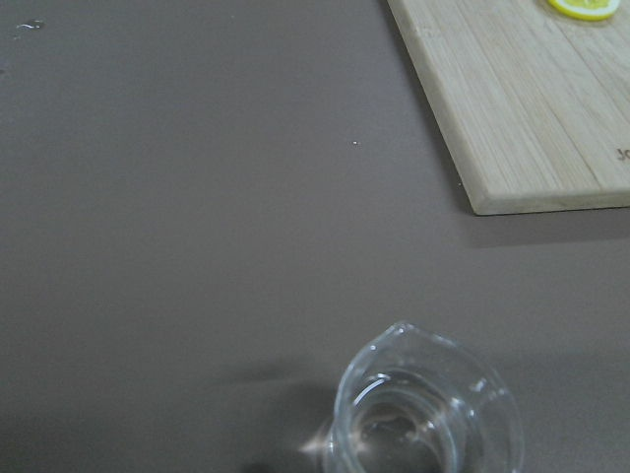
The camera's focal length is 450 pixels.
Where along the depth axis is the spot at (397,369), counting from the camera? Reply in plain English.
Answer: Roughly 19.1 cm.
Estimate how far from the lens the spot at (303,41) is. Reply in plain English.
Answer: Around 32.1 cm.
Quick one: depth of the spot at (246,278)? Reply in plain English.
Answer: It's roughly 21.1 cm from the lens.
